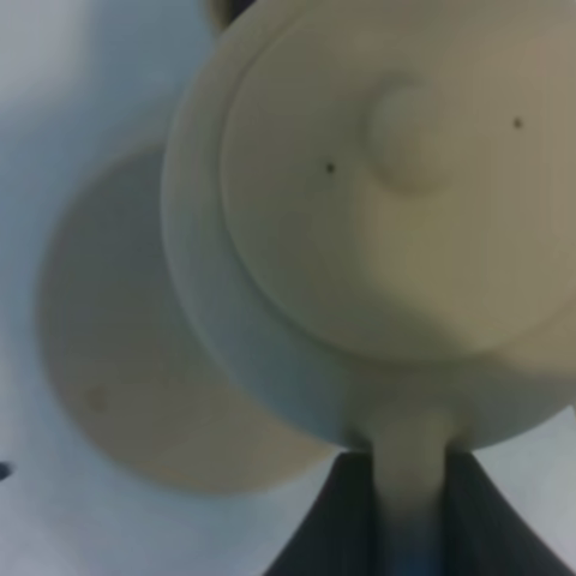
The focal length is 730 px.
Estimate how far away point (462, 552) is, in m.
0.093
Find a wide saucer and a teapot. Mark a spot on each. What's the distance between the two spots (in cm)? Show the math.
Wide saucer: pixel (113, 361), depth ~ 22.7 cm
Teapot: pixel (419, 216), depth ~ 10.4 cm
Gap across the image ~ 9.5 cm
Depth gap = 22.7 - 10.4 = 12.3 cm
Total distance = sqrt(gap across the image**2 + depth gap**2) = sqrt(9.5**2 + 12.3**2) = 15.5 cm
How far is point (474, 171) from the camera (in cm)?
10.4
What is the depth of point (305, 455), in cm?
22.9
